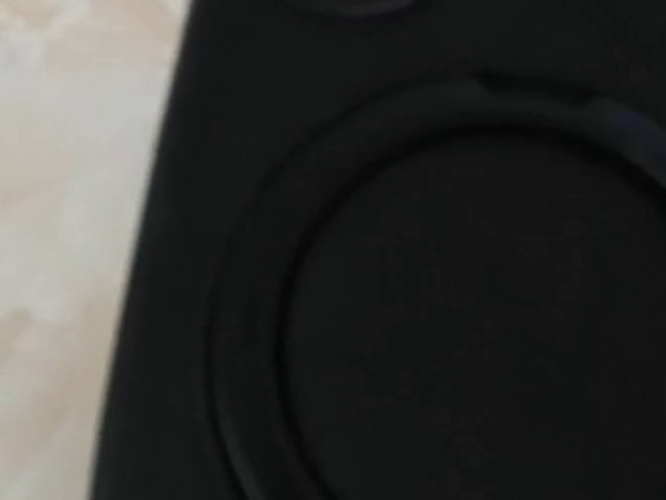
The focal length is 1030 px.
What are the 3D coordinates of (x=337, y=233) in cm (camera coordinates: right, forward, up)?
(0.0, 9.9, 0.2)

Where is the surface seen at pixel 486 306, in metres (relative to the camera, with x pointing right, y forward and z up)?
(0.014, 0.097, -0.005)

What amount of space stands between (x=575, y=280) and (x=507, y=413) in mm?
15

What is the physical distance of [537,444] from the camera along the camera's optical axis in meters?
0.092

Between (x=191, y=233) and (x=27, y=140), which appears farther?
(x=27, y=140)

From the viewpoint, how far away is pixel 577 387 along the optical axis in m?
0.094

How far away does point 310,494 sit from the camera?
3.57 inches

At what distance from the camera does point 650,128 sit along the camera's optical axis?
0.102 m

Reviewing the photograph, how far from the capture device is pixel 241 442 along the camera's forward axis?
0.304 feet

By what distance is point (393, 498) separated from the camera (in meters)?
0.091

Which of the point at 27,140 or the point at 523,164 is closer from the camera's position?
the point at 523,164

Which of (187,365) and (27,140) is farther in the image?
(27,140)

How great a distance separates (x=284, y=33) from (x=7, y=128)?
40mm

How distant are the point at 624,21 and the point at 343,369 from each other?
0.161 ft

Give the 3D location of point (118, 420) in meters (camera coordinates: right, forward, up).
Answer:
(-0.020, 0.095, -0.016)

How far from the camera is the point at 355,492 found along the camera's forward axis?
0.092 m

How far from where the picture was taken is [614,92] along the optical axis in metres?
0.105

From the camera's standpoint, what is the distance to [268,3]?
0.109 meters
